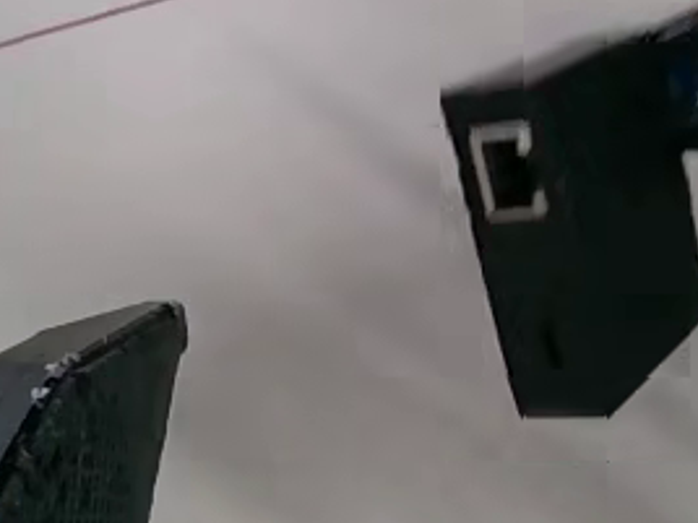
**Question:** The spot at pixel 561,102 is how far from the camera?
**Answer:** Depth: 0.153 metres.

**Question:** How much is the distance from the spot at pixel 480,178 to the spot at pixel 561,102?
**Answer:** About 0.017 metres apart.

**Question:** Find the distance between the spot at pixel 686,123 and the spot at pixel 27,508.
**Answer:** They're about 0.143 metres apart.

**Question:** how far the spot at pixel 92,381 from the spot at pixel 681,248
**Answer:** They're about 0.128 metres apart.

